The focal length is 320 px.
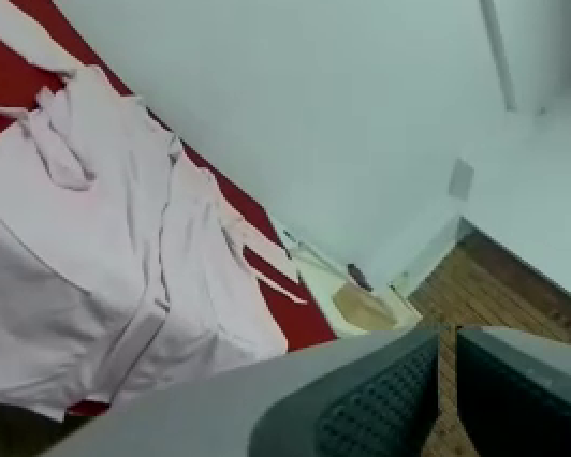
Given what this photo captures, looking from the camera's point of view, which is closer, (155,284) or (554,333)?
(155,284)

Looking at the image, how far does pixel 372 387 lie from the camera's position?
0.265 ft

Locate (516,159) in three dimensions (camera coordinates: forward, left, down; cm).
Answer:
(151.4, -129.8, -37.9)

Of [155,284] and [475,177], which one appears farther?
[475,177]

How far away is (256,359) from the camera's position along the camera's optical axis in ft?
1.862

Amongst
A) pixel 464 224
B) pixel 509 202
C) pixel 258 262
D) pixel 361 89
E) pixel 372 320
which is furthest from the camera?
pixel 464 224

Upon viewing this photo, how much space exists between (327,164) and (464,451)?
1.468 metres

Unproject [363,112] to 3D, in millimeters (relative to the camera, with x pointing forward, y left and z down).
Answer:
(1281, -298, -479)

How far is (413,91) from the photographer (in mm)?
1281

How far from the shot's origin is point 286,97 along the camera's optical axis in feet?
3.798

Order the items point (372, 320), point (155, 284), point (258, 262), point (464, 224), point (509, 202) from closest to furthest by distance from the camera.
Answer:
point (155, 284) → point (258, 262) → point (372, 320) → point (509, 202) → point (464, 224)

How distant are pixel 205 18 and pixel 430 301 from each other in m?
1.675

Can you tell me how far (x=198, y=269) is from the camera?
0.642m

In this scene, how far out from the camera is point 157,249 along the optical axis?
1.909 feet

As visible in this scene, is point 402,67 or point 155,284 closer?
point 155,284

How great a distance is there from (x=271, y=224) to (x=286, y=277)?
346 millimetres

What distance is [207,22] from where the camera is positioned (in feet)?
3.108

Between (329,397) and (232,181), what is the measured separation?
4.078 feet

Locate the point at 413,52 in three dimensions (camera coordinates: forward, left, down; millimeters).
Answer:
(1168, -481, -743)

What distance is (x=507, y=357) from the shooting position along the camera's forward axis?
73mm

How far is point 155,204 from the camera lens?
67.1 cm

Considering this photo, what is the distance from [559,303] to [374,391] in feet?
5.599

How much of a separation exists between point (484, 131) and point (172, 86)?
1.563 metres
